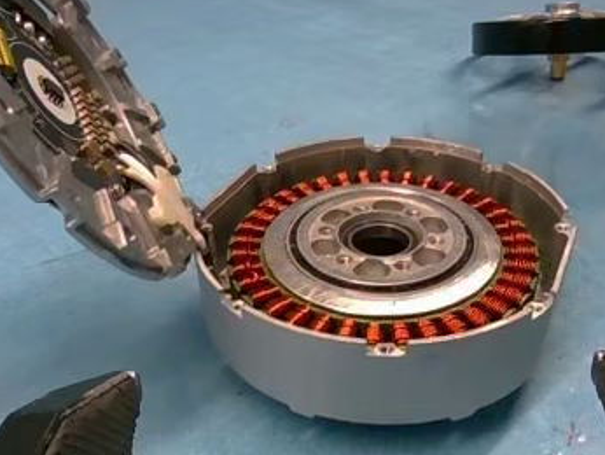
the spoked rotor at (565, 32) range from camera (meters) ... 0.313
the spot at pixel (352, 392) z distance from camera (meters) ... 0.143
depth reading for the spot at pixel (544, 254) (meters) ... 0.173
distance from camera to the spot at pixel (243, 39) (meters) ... 0.377
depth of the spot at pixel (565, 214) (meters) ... 0.171
